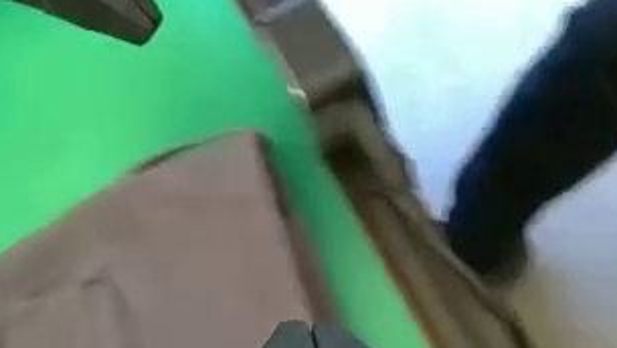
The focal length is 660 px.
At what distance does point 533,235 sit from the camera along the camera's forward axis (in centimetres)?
102.0

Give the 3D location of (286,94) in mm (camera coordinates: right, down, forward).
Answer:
(-11, -36, 304)

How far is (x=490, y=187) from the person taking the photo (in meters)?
0.880

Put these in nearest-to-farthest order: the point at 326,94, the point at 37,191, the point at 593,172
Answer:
1. the point at 326,94
2. the point at 37,191
3. the point at 593,172

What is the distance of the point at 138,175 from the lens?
267 mm

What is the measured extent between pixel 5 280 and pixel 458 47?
99.2cm

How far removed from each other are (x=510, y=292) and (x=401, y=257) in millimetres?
795

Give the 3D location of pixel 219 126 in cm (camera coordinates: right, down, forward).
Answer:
(-4.2, -2.2, 30.7)

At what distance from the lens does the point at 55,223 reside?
28.8 centimetres

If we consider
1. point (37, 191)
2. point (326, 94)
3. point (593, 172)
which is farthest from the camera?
point (593, 172)

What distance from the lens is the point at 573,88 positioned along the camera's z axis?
2.213 feet

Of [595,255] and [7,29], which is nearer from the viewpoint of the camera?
[7,29]

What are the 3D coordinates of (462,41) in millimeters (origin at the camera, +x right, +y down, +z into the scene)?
(252, -219, 1167)

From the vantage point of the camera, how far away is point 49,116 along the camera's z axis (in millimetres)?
342

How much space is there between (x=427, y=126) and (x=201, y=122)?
33.01 inches

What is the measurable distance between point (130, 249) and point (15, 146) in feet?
0.410

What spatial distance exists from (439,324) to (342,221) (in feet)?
0.184

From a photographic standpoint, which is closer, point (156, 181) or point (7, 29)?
point (156, 181)

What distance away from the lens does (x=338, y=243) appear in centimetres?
26.4

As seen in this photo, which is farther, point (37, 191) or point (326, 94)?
point (37, 191)

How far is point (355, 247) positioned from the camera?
26.1 centimetres

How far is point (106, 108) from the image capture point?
1.088 feet

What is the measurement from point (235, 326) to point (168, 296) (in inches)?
1.39
